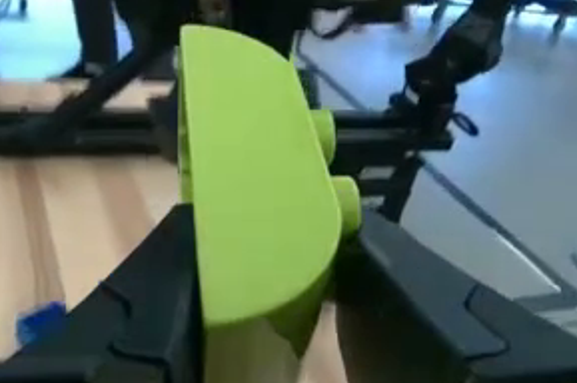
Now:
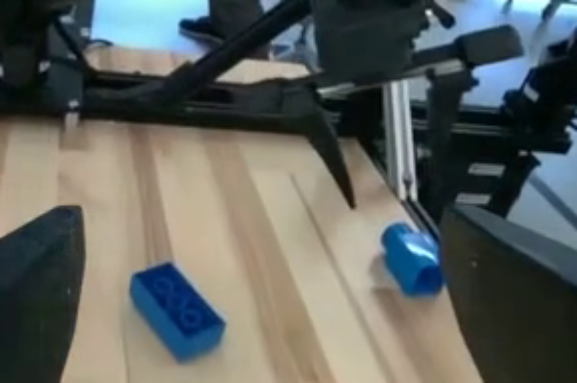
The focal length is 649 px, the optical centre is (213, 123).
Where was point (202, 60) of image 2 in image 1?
[89, 88]
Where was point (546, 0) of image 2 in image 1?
[435, 4]
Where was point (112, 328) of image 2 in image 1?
out of view
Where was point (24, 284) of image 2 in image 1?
on the gripper
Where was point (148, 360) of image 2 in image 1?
out of view
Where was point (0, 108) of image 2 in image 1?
out of view
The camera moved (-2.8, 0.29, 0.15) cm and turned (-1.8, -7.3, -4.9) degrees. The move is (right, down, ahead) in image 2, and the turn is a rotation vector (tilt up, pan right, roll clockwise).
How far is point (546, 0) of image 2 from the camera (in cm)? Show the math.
Match in image 1: (435, 4)
Lens distortion: small
Corrected for the turn = (435, 4) rotated by (1.8, 7.3, 4.9) degrees = (545, 0)
Disparity in x = 545 - 546 = -1 px, too small to triangulate
Depth: about 441.3 cm
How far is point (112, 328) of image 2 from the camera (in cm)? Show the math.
Match in image 1: out of view, so can't triangulate
Depth: about 41.7 cm
